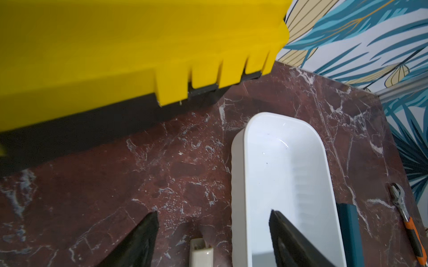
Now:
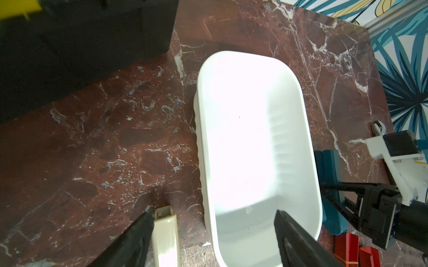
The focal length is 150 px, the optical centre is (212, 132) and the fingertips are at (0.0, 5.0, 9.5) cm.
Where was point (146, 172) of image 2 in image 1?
[187, 202]
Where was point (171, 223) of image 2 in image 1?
[209, 256]
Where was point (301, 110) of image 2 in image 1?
[324, 163]
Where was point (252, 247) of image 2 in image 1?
out of view
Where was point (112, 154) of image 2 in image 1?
[164, 182]
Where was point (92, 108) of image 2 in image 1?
[155, 142]
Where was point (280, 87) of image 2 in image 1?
[303, 141]
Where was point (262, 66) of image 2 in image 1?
[291, 125]
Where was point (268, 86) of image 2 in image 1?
[293, 139]
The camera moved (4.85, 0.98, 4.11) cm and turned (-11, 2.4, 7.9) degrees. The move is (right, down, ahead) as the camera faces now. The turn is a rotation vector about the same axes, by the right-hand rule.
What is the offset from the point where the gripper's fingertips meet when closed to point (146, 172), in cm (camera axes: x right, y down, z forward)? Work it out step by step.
In image 1: (187, 202)
Lens distortion: small
With the camera's turn undone = (187, 202) rotated by (11, -2.4, -7.9) degrees = (190, 173)
Parallax in x = 190 − 146 = 44 px
Pixels from centre = 190 − 212 = -22 px
Depth = (focal length × move right − pixels from centre × move ahead) / parallax = (150 × 4.85 − (-22) × 4.11) / 44 = (727.5 − (-90.42)) / 44 = 817.92 / 44 = 18.6 cm
Right of the camera ≈ -8.3 cm
Down from the camera ≈ 4.6 cm
Offset = (right, down, depth) − fingertips = (-8.3, 4.6, 18.6) − (0.0, 5.0, 9.5) = (-8.3, -0.4, 9.1) cm
Would the fingertips close on that exact spot? no
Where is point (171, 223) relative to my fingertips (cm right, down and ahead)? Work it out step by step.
In image 1: (209, 256)
Lens distortion: small
With the camera's turn undone = (209, 256) rotated by (11, -2.4, -7.9) degrees = (217, 213)
Parallax in x = 217 − 171 = 46 px
Pixels from centre = 217 − 212 = 5 px
Depth = (focal length × move right − pixels from centre × move ahead) / parallax = (150 × 4.85 − 5 × 4.11) / 46 = (727.5 − 20.55) / 46 = 706.95 / 46 = 15.4 cm
Right of the camera ≈ -4.3 cm
Down from the camera ≈ 8.8 cm
Offset = (right, down, depth) − fingertips = (-4.3, 8.8, 15.4) − (0.0, 5.0, 9.5) = (-4.3, 3.8, 5.9) cm
Would the fingertips close on that exact spot? no
